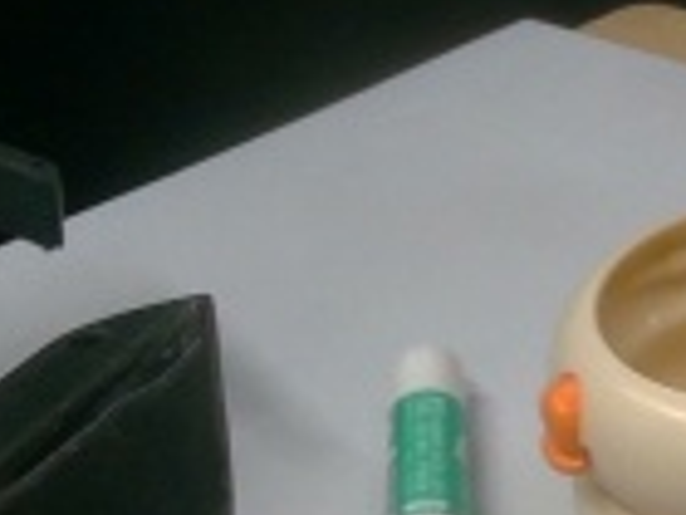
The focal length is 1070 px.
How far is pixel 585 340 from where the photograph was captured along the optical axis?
0.225 meters

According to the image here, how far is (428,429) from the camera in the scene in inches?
13.11

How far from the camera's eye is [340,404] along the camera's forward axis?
0.400 metres

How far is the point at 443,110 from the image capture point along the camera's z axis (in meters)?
0.605

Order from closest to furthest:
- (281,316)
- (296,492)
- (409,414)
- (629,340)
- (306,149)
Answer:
(629,340)
(409,414)
(296,492)
(281,316)
(306,149)

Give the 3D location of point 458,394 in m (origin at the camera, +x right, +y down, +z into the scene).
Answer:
(0.039, 0.045, 0.355)

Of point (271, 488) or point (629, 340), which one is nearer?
point (629, 340)

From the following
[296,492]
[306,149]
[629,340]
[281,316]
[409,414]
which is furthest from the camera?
[306,149]

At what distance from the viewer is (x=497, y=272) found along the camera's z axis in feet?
1.458

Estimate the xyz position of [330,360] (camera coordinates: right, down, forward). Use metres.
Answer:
(-0.003, 0.040, 0.427)

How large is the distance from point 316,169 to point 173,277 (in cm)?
10.3

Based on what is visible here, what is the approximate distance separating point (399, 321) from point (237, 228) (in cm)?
13.7

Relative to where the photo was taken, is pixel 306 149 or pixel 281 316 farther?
pixel 306 149

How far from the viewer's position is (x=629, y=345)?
0.848 ft

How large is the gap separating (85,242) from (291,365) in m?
0.186

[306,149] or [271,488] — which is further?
[306,149]

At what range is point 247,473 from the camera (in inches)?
15.05

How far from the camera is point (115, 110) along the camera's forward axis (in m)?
0.911

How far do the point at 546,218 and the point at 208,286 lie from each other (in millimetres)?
153

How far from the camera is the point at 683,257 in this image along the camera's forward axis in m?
0.262

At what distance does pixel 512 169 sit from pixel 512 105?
0.076 m

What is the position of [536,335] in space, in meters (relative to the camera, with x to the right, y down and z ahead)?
(0.073, 0.030, 0.399)

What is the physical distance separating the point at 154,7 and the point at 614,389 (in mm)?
754
